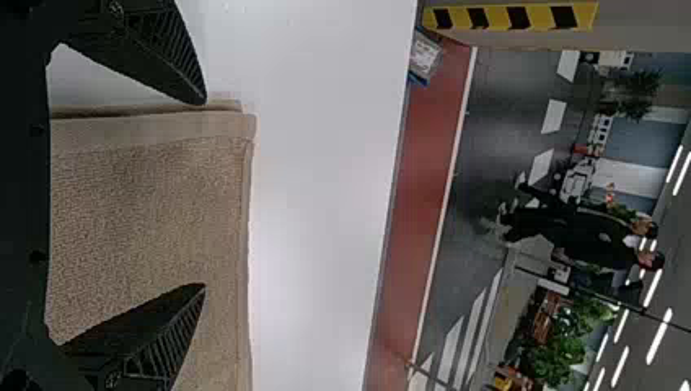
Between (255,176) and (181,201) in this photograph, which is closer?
(181,201)

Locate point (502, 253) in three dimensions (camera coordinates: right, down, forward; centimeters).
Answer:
(252.0, 95.3, 564.6)

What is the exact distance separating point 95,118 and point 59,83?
0.02m

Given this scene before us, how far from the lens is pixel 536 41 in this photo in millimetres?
1966

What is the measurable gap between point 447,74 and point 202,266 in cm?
241.0

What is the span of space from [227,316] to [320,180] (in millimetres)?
143

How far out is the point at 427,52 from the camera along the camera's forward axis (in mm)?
1794

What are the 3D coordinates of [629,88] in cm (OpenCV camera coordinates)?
(908.0, -336.9, 1116.3)

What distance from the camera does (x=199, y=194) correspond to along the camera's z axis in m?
0.23

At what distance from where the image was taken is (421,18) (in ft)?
6.23

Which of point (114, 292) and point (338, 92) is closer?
point (114, 292)

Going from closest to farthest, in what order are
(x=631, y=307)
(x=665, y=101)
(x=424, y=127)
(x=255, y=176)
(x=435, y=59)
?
(x=255, y=176) → (x=435, y=59) → (x=424, y=127) → (x=631, y=307) → (x=665, y=101)

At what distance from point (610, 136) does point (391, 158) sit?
14.71 m

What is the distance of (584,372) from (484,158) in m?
11.53

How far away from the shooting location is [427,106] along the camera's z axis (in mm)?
2269

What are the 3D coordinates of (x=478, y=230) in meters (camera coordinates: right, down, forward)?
(1.540, 0.424, 4.096)

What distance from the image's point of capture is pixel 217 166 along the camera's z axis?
23.3cm

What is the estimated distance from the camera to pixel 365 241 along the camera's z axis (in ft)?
1.42

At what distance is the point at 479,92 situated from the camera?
294.7cm

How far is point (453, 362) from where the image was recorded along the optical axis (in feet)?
16.14

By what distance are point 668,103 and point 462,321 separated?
11381 mm

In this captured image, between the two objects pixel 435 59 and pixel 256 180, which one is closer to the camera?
pixel 256 180

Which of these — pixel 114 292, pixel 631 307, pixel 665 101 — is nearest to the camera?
pixel 114 292
